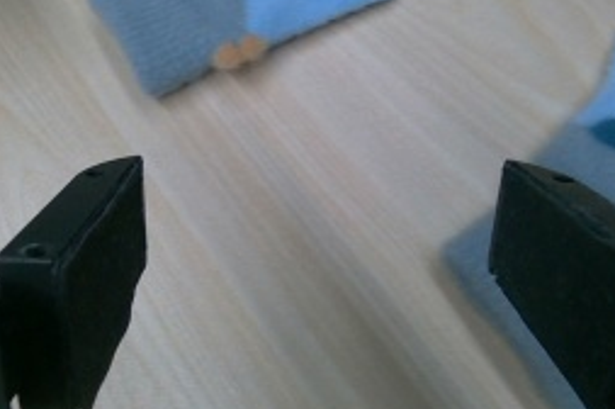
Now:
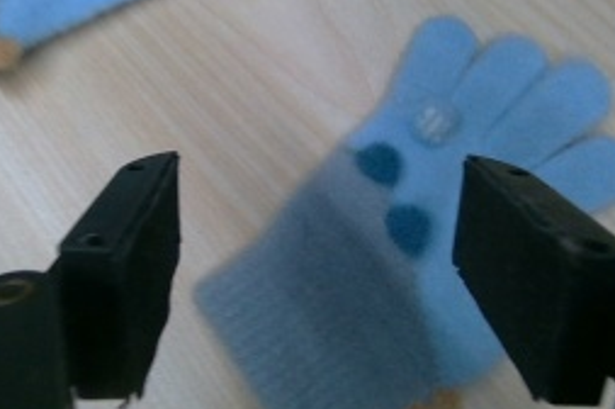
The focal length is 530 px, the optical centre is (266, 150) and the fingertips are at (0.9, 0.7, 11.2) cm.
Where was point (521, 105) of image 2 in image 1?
out of view
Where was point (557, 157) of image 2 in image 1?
out of view
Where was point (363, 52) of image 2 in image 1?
[570, 51]
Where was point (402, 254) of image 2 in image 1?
out of view
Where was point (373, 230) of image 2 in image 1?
out of view
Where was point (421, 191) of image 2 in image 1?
out of view
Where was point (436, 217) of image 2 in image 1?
out of view
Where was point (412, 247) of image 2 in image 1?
out of view
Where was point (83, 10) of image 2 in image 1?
[318, 16]
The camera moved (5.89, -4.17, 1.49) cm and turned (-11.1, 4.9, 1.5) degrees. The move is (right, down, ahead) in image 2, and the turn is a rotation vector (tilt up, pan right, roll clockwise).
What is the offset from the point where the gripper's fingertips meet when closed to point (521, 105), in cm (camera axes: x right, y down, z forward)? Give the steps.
In image 1: out of view, so can't triangulate
Depth ≈ 15.2 cm
Right of the camera = (x - centre x) × depth / focal length = (521 - 266) × 15.2 / 530 = 7.3 cm
Down from the camera = (y - centre y) × depth / focal length = (105 - 150) × 15.2 / 530 = -1.3 cm
From the fingertips = (right, down, depth) - fingertips = (7.3, -1.3, 15.2) - (0.9, 0.7, 11.2) = (6.4, -2.0, 4.0) cm
If I closed now, would that point be between the fingertips? no
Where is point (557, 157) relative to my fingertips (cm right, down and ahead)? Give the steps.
In image 1: out of view, so can't triangulate
Depth ≈ 15.1 cm
Right of the camera = (x - centre x) × depth / focal length = (557 - 266) × 15.1 / 530 = 8.3 cm
Down from the camera = (y - centre y) × depth / focal length = (157 - 150) × 15.1 / 530 = 0.2 cm
From the fingertips = (right, down, depth) - fingertips = (8.3, 0.2, 15.1) - (0.9, 0.7, 11.2) = (7.4, -0.5, 3.9) cm
If I closed now, would that point be between the fingertips? no
